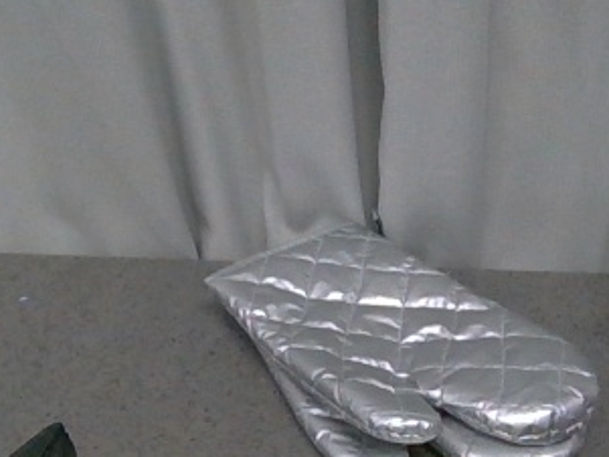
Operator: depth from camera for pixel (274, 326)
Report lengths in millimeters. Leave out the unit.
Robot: 542
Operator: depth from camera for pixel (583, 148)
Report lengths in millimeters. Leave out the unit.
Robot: 617
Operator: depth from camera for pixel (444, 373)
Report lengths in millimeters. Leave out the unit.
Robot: 496
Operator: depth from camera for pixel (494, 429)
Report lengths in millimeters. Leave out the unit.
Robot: 460
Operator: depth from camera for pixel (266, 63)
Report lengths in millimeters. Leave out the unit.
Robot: 592
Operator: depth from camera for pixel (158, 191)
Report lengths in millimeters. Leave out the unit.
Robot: 661
